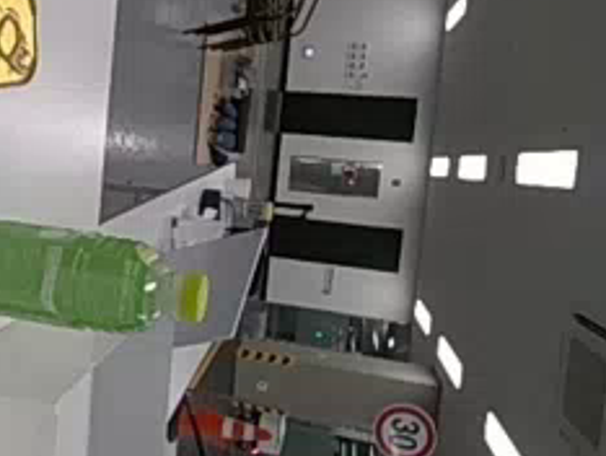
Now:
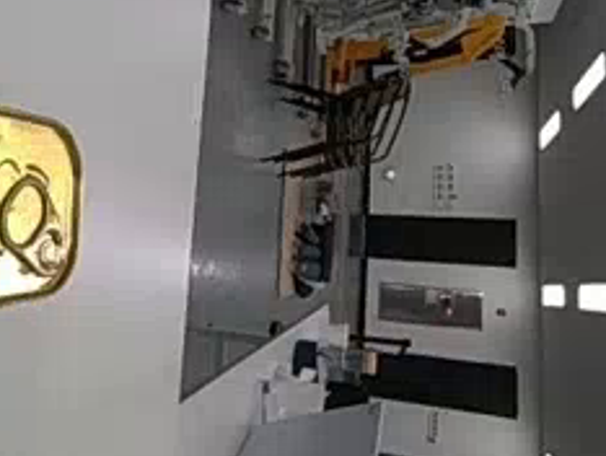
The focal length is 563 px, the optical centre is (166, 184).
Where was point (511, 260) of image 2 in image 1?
[409, 135]
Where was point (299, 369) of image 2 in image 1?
[203, 209]
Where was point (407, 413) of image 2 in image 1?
[307, 270]
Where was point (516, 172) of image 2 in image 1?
[422, 52]
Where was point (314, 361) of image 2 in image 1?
[217, 205]
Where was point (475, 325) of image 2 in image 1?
[372, 194]
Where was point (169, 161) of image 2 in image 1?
[90, 16]
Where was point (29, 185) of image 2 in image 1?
[9, 20]
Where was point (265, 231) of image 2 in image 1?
[185, 103]
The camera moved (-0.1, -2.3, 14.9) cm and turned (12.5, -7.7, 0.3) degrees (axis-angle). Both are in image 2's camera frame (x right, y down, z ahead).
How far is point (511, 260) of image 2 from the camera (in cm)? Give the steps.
Same point in image 1: (409, 135)
Lens distortion: small
With the camera's turn undone = (409, 135) rotated by (-12.5, 7.7, -0.3) degrees = (507, 258)
Disparity in x = 507 − 511 = -4 px, too small to triangulate
Depth ≈ 704.1 cm
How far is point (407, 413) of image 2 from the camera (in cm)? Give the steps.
Same point in image 1: (307, 270)
Lens distortion: small
With the camera's turn undone = (307, 270) rotated by (-12.5, 7.7, -0.3) degrees = (404, 409)
Disparity in y = 409 − 413 = -4 px, too small to triangulate
Depth ≈ 765.7 cm
